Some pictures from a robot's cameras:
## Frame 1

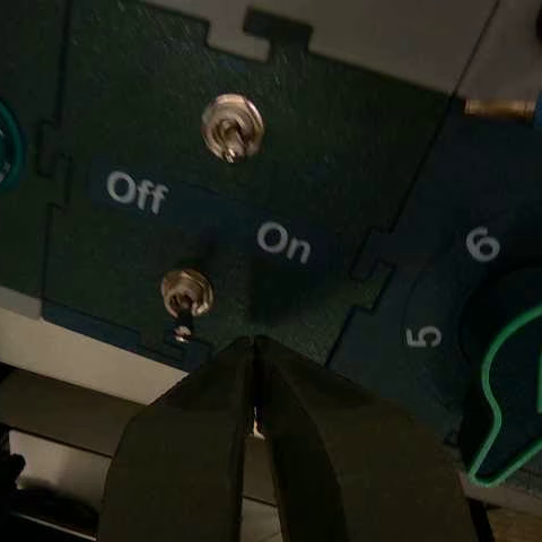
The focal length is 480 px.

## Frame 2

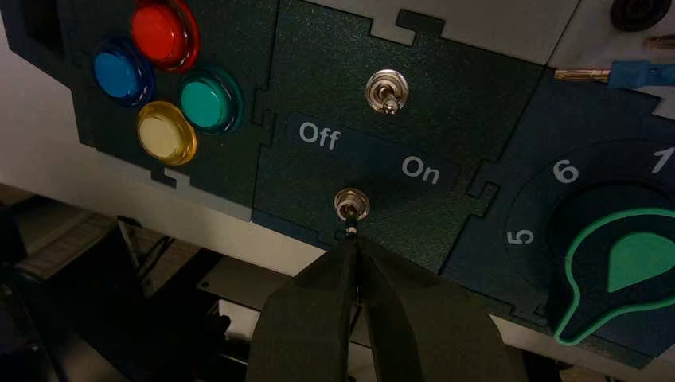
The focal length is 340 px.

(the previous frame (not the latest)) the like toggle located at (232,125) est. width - 1.6 cm
